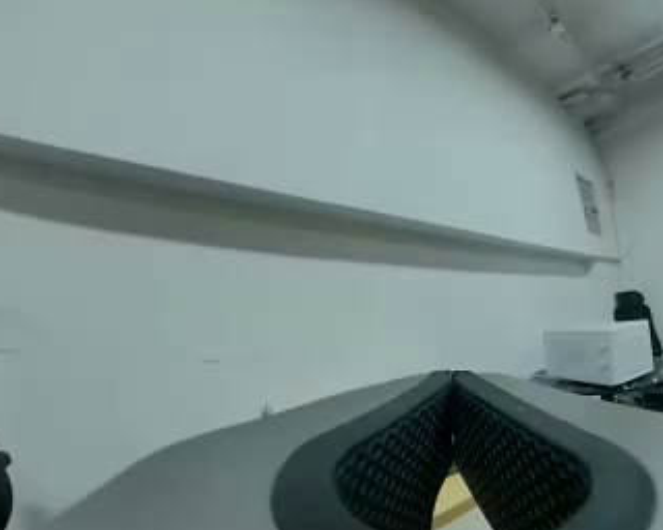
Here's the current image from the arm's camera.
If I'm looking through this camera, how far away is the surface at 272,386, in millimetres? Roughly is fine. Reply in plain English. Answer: About 1046 mm.
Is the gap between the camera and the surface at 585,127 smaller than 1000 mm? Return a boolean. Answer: False
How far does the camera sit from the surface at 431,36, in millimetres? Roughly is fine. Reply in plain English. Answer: About 1510 mm from the camera.
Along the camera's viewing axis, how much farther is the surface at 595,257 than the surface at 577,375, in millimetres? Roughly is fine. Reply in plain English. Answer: That's about 881 mm.
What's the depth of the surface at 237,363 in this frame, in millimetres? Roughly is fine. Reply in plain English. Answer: Its depth is about 1018 mm.
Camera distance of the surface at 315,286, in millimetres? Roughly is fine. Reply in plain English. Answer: Roughly 1167 mm.
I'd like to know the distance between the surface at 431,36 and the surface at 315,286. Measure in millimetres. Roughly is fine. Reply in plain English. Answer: I'd say 1597 mm.
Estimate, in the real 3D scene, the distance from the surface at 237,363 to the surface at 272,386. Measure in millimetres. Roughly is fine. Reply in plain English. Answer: ~132 mm
